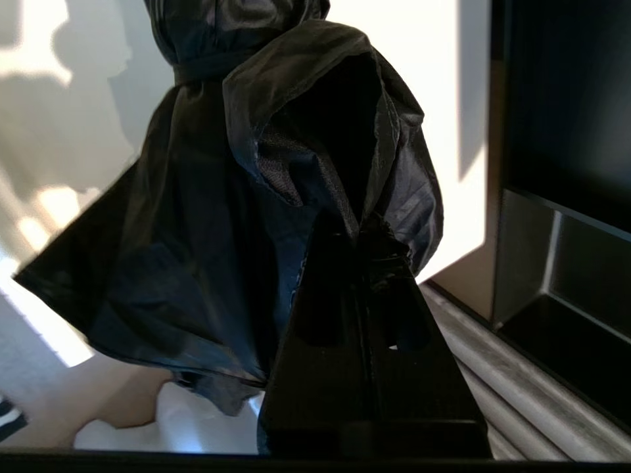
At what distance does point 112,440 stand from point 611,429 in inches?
34.91

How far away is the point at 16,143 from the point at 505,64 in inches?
18.16

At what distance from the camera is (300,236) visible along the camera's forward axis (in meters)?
0.14

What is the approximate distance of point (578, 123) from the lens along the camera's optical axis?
47.4 cm

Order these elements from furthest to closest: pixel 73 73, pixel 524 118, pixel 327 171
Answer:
pixel 524 118, pixel 73 73, pixel 327 171

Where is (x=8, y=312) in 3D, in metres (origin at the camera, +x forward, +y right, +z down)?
(0.683, -0.506, 0.125)

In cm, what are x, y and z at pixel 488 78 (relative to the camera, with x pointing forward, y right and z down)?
(44.2, 17.8, -16.4)

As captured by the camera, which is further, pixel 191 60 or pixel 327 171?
pixel 191 60

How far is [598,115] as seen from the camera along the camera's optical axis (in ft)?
1.49

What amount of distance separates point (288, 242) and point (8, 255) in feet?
0.82

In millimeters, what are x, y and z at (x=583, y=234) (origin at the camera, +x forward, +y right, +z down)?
(642, 402, -2)

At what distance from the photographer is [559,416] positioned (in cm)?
60.9

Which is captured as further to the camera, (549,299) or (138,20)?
(549,299)

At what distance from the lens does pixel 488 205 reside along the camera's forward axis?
57.7cm

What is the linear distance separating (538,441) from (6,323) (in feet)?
2.79

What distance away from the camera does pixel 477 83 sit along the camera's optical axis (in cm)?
43.0

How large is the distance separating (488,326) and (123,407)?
2.431 feet

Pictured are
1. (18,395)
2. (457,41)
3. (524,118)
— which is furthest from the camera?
(18,395)

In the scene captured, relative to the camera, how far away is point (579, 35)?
432 mm

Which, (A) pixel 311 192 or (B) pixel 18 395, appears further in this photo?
(B) pixel 18 395

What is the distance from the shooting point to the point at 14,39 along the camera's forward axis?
0.28m

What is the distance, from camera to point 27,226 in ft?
1.05

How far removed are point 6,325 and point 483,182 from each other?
764mm
